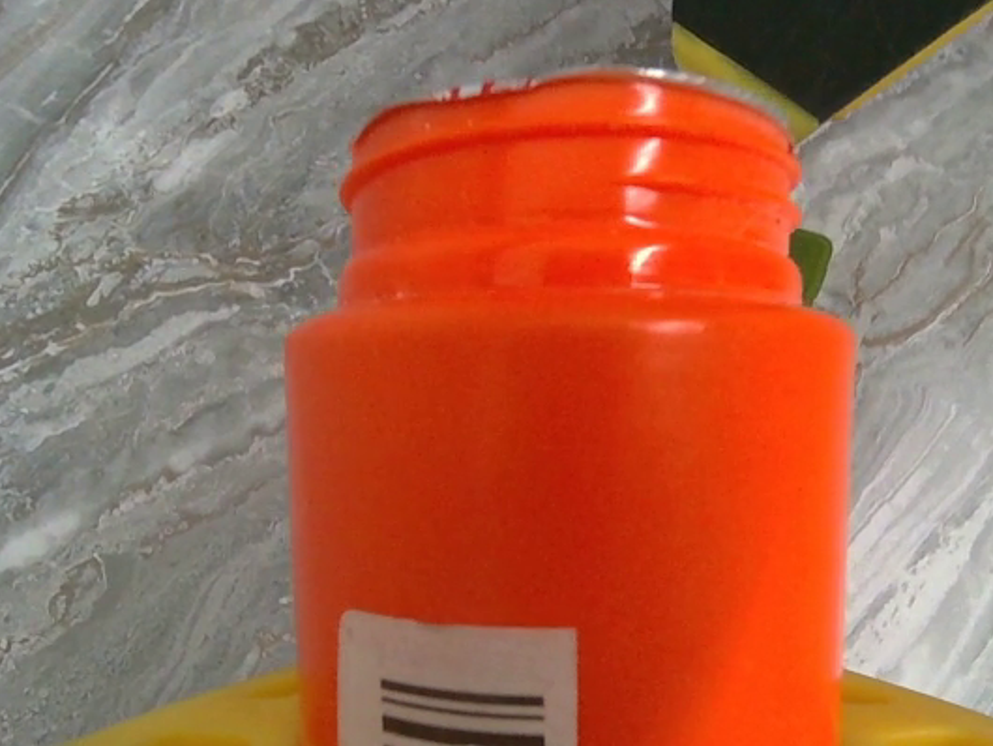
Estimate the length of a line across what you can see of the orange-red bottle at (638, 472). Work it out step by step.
Actual size ≈ 4.8 cm
Edges: (293, 472), (849, 472)
Size in the image = 849 - 293 = 556 px
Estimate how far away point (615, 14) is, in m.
0.294
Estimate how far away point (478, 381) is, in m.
0.052
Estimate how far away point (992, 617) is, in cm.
19.3
